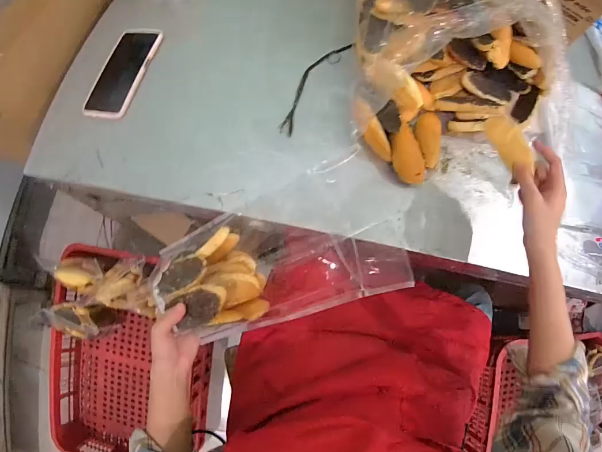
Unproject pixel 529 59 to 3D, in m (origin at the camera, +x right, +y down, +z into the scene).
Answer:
(0.337, -0.259, 0.410)

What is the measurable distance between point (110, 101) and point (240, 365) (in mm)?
442

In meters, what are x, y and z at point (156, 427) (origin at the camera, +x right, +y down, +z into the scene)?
(-0.186, 0.248, 0.368)

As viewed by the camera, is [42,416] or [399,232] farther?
[42,416]

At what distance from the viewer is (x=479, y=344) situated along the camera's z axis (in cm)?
52.9

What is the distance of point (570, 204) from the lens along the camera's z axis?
0.466 meters

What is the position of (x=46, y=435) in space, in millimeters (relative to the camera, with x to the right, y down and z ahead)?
(-961, 746, 882)

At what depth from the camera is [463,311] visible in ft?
1.862

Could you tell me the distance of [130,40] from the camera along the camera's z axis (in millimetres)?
496

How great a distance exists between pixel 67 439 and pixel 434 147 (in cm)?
112.7

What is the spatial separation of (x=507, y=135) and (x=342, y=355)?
0.356m

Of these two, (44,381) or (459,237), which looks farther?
(44,381)

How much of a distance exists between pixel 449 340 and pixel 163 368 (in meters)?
0.425

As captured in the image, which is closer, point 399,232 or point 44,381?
point 399,232

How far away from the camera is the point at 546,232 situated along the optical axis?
32.4cm

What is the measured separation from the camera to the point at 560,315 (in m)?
0.315

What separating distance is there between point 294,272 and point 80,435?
878 millimetres

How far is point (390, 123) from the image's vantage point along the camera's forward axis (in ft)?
1.480

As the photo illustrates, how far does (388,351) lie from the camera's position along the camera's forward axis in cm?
46.5

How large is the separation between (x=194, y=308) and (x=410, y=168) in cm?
31.9

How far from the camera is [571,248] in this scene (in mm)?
457
